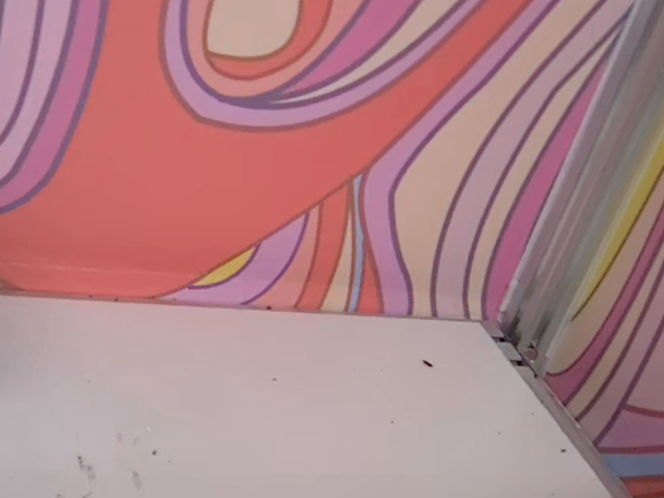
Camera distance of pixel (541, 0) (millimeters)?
505 mm.

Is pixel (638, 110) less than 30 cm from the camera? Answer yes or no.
No.

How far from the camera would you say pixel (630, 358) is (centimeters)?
50.9 cm.

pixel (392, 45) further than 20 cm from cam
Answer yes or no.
Yes.

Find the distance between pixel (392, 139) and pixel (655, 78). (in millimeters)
171 mm.

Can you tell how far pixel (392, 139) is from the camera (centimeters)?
51.5 cm.

